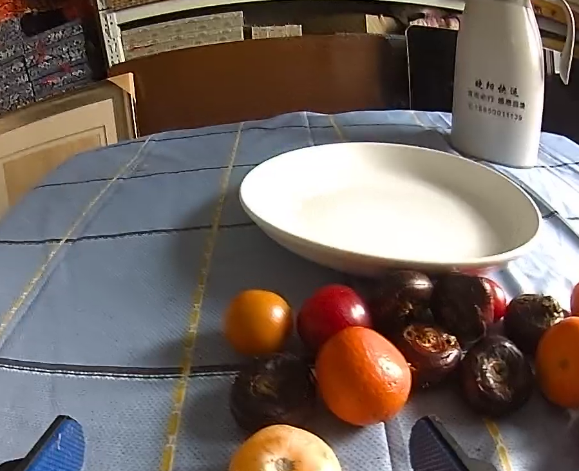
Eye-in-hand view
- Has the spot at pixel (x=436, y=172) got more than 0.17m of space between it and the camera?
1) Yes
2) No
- 1) Yes
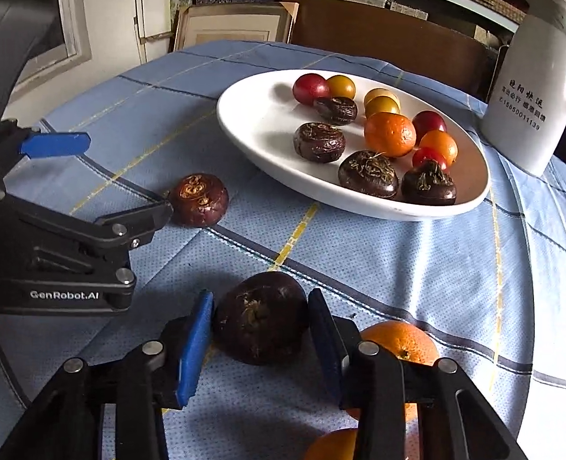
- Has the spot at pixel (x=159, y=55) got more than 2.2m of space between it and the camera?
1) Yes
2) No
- 2) No
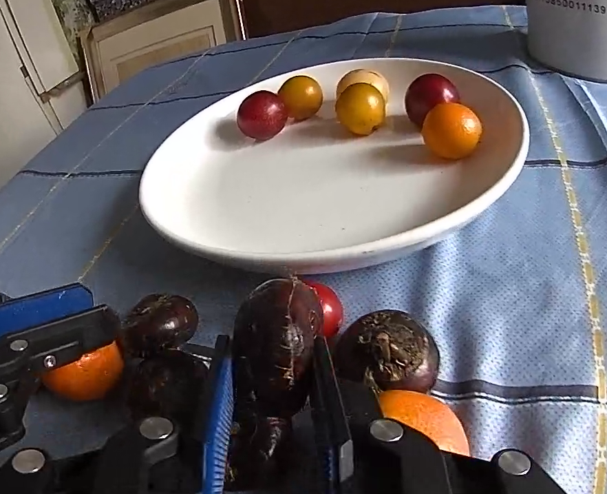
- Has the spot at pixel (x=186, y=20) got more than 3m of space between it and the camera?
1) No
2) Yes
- 1) No
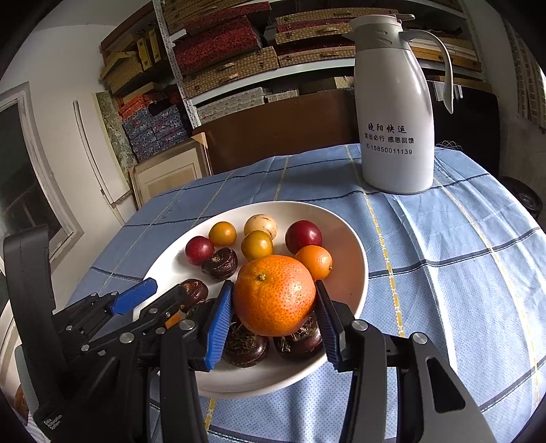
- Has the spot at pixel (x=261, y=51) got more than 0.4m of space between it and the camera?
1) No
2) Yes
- 2) Yes
